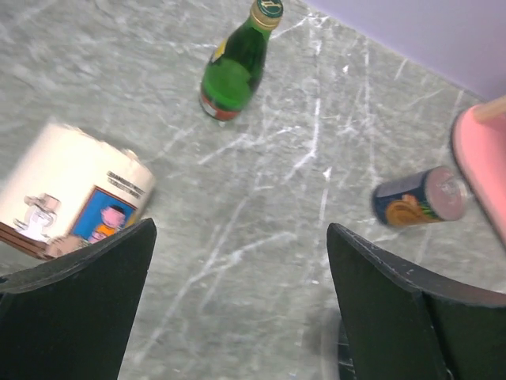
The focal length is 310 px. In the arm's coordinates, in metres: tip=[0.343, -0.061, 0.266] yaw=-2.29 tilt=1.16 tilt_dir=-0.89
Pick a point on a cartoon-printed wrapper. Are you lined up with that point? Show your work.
Cartoon-printed wrapper: at (76, 189)
Where the gripper would land, going straight down: (173, 253)
Error right in the picture ≈ -0.097 m
Error up in the picture ≈ 0.045 m
Picture right, in the arm's axes = (cos(yaw), sin(yaw)) = (cos(-2.29), sin(-2.29)) = (-0.659, -0.752)
Picture up, in the arm's axes = (-sin(yaw), cos(yaw)) = (0.752, -0.659)
Move = error right × picture right + error up × picture up = -0.097 × (-0.659, -0.752) + 0.045 × (0.752, -0.659) = (0.098, 0.043) m
New position = tip + move = (0.343, -0.061) + (0.098, 0.043) = (0.441, -0.018) m
Distance to move = √(0.098² + 0.043²) = 0.107 m
Lined up (within 0.02 m)? 0.107 ≥ 0.02, so no
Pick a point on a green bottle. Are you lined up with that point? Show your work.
Green bottle: at (234, 69)
Where the gripper would land, going straight down: (173, 253)
Error right in the picture ≈ 0.036 m
Error up in the picture ≈ 0.191 m
Picture right, in the arm's axes = (cos(yaw), sin(yaw)) = (cos(-2.29), sin(-2.29)) = (-0.659, -0.752)
Picture up, in the arm's axes = (-sin(yaw), cos(yaw)) = (0.752, -0.659)
Move = error right × picture right + error up × picture up = 0.036 × (-0.659, -0.752) + 0.191 × (0.752, -0.659) = (0.120, -0.153) m
New position = tip + move = (0.343, -0.061) + (0.120, -0.153) = (0.463, -0.214) m
Distance to move = √(0.120² + (-0.153)²) = 0.194 m
Lined up (within 0.02 m)? 0.194 ≥ 0.02, so no
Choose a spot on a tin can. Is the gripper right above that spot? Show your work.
Tin can: at (431, 195)
Where the gripper would land, going straight down: (173, 253)
Error right in the picture ≈ 0.305 m
Error up in the picture ≈ 0.075 m
Picture right, in the arm's axes = (cos(yaw), sin(yaw)) = (cos(-2.29), sin(-2.29)) = (-0.659, -0.752)
Picture up, in the arm's axes = (-sin(yaw), cos(yaw)) = (0.752, -0.659)
Move = error right × picture right + error up × picture up = 0.305 × (-0.659, -0.752) + 0.075 × (0.752, -0.659) = (-0.145, -0.279) m
New position = tip + move = (0.343, -0.061) + (-0.145, -0.279) = (0.198, -0.340) m
Distance to move = √((-0.145)² + (-0.279)²) = 0.314 m
Lined up (within 0.02 m)? 0.314 ≥ 0.02, so no
